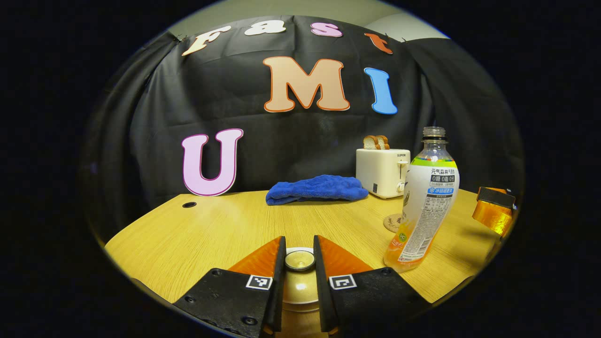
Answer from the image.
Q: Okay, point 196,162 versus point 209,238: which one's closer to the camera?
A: Point 209,238.
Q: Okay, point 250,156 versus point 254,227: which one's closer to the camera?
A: Point 254,227.
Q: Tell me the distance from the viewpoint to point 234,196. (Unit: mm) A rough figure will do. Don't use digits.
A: Five hundred fifteen millimetres.
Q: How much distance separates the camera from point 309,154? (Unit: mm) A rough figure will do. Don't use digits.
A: Six hundred eight millimetres.
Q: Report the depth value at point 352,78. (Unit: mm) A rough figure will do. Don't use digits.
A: Five hundred thirty-four millimetres.
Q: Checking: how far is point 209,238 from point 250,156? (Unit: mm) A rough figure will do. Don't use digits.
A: Four hundred four millimetres.
